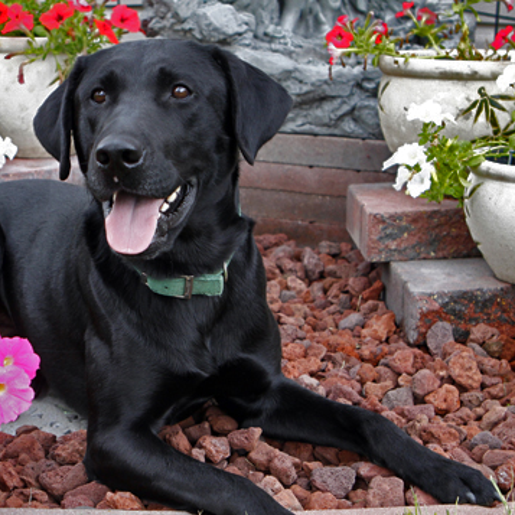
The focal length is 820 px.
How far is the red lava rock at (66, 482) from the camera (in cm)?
224.2
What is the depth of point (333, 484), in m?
2.184
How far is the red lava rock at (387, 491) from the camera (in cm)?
209.2
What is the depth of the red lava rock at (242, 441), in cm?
234.0
